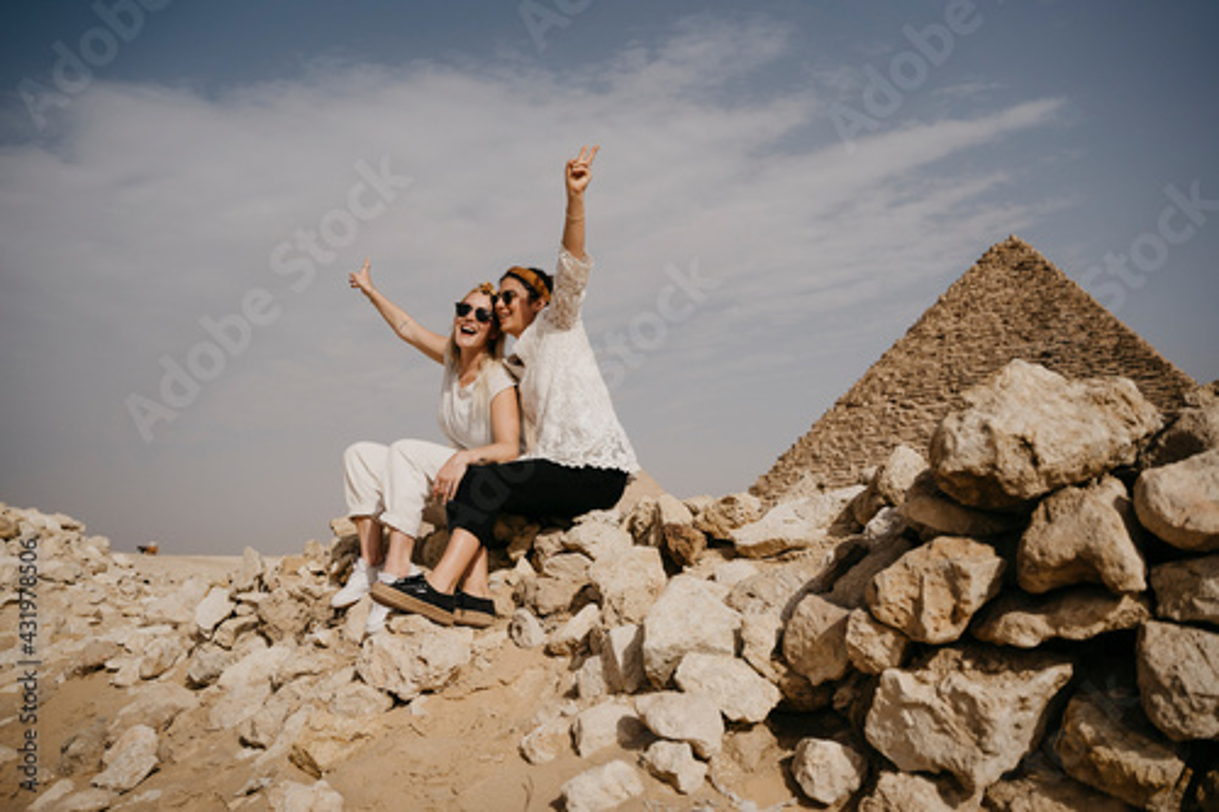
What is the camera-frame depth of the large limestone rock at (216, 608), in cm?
450.0
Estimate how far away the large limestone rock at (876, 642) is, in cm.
226.8
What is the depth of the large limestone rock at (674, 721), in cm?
234.5
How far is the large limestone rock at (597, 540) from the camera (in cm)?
373.0
